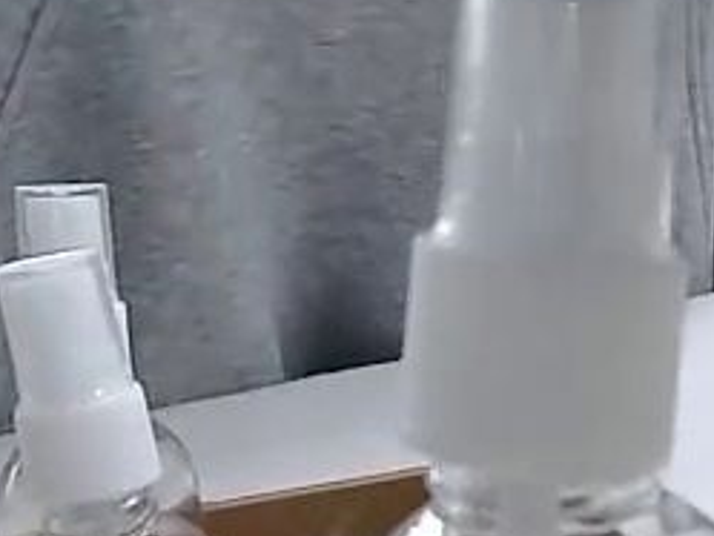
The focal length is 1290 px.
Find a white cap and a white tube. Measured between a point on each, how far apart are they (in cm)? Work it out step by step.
White cap: pixel (551, 282), depth ~ 9.7 cm
White tube: pixel (531, 511), depth ~ 10.1 cm
Difference in the image plane ~ 1.8 cm
Depth difference = 10.1 - 9.7 = 0.4 cm
Straight-line distance = sqrt(difference in the image plane**2 + depth difference**2) = sqrt(1.8**2 + 0.4**2) = 1.8 cm
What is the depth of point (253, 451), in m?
0.489
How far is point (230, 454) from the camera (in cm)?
48.8
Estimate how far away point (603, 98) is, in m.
0.096
